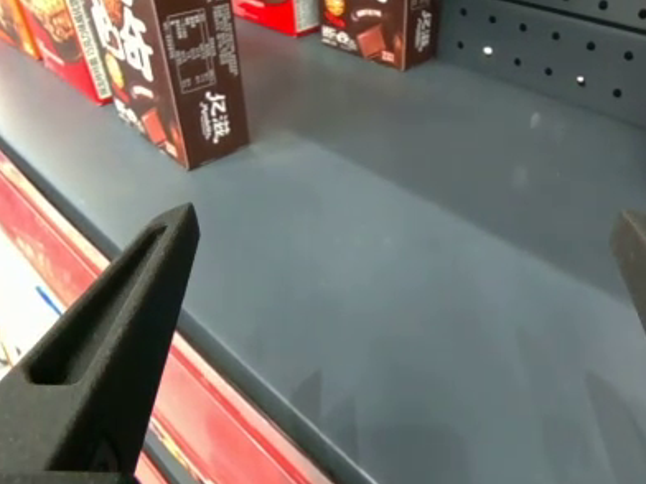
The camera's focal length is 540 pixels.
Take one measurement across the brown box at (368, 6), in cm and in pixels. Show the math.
True span ≈ 10.2 cm
Opposite edges: (320, 6), (439, 6)
Span in the image = 439 − 320 = 119 px
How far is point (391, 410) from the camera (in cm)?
21.2
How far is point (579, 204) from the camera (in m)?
0.314
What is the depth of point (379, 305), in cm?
25.5
